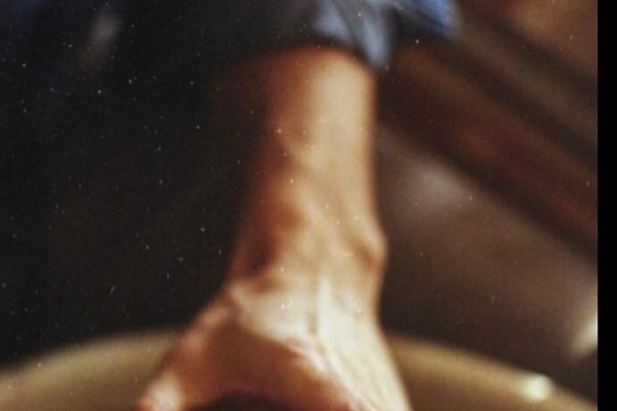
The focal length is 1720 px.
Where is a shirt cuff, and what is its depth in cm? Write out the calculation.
Pixel: (326, 20)
Edge pixels: (201, 28), (454, 12)
Size in the image = sqrt((454 - 201)**2 + (28 - 12)**2) = 254 px
Actual size ~ 13.1 cm
Distance = focal length * actual size / size in the image = 1720 * 13.1 / 254 = 88.7 cm
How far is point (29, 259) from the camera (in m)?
0.929
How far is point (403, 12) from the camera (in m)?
0.911
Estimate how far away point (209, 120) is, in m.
0.898
